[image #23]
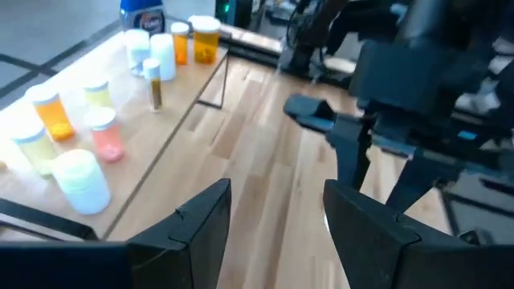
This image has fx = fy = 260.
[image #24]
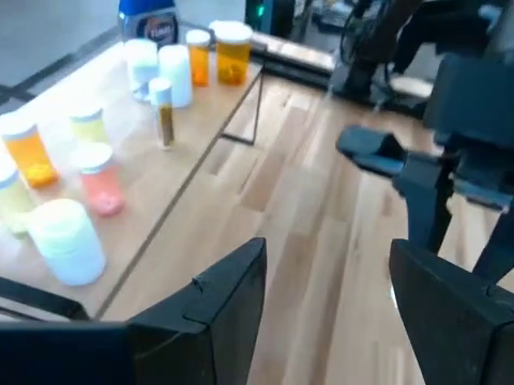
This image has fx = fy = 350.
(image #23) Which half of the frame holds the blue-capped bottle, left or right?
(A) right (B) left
(B) left
